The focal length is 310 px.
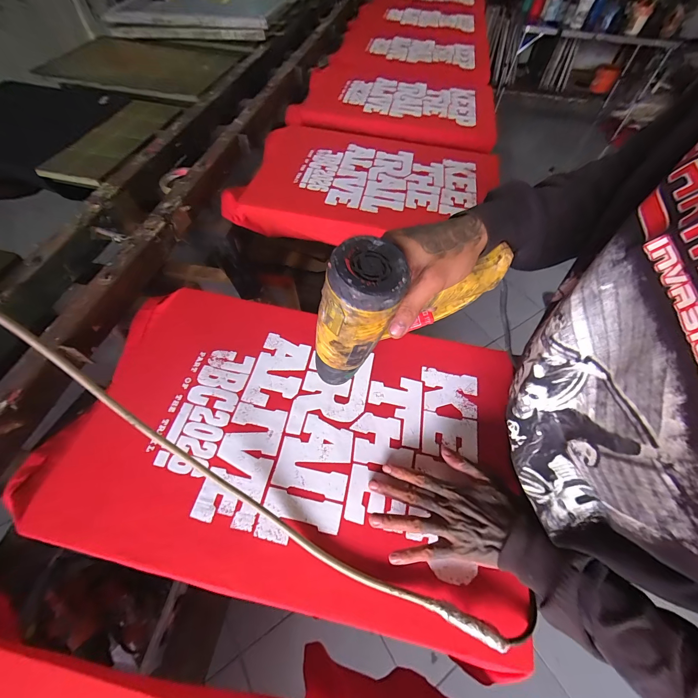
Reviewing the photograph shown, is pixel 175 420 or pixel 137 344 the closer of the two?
pixel 175 420

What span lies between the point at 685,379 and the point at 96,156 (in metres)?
1.147

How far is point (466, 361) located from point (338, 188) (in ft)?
1.677

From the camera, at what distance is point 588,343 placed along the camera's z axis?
26.9 cm

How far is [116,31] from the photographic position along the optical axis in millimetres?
1195

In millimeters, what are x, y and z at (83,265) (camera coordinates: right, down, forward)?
(-585, -184, 693)

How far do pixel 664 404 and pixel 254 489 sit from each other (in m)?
0.415

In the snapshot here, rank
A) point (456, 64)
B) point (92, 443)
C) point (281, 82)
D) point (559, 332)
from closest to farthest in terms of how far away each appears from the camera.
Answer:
point (559, 332)
point (92, 443)
point (281, 82)
point (456, 64)

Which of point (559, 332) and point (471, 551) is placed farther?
point (471, 551)

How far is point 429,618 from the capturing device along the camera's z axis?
0.341 m

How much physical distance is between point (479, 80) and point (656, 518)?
139.2 centimetres

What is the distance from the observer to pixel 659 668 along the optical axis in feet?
0.799

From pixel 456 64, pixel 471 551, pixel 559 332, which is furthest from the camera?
pixel 456 64

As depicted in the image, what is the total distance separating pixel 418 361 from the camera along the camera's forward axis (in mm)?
518

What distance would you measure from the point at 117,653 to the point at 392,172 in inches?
52.42

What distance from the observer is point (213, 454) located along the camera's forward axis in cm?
42.7

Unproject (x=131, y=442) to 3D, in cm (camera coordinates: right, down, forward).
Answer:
(-29.9, 12.9, 43.3)

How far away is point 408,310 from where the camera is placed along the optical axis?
30.0 cm

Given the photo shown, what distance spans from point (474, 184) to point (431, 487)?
2.368 ft

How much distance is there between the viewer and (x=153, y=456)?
42.1 cm

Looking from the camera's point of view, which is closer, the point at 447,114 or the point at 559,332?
the point at 559,332

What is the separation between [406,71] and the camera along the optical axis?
1097mm

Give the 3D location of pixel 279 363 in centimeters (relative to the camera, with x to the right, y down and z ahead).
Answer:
(-11.2, 2.3, 50.7)
